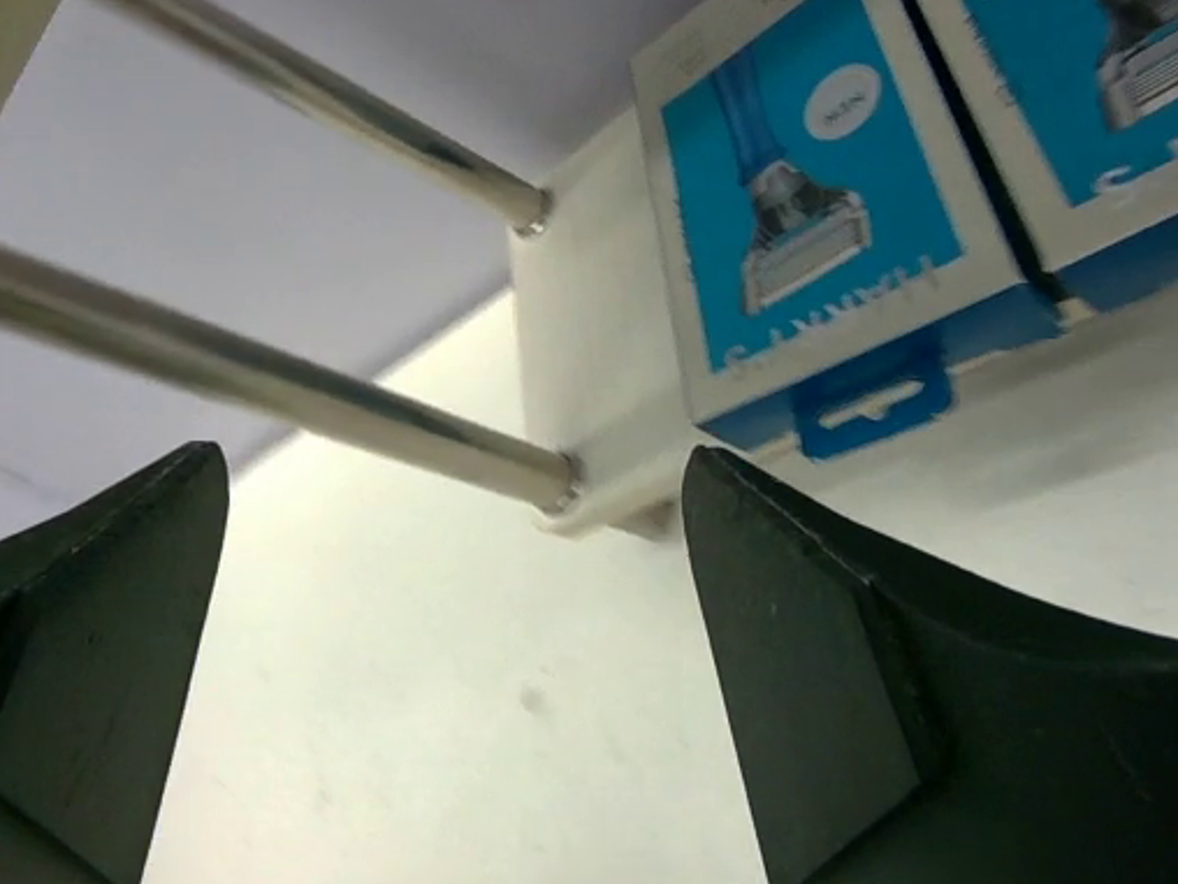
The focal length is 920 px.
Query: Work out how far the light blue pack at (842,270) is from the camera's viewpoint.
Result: 29.2 centimetres
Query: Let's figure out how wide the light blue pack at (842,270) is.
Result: 11.0 centimetres
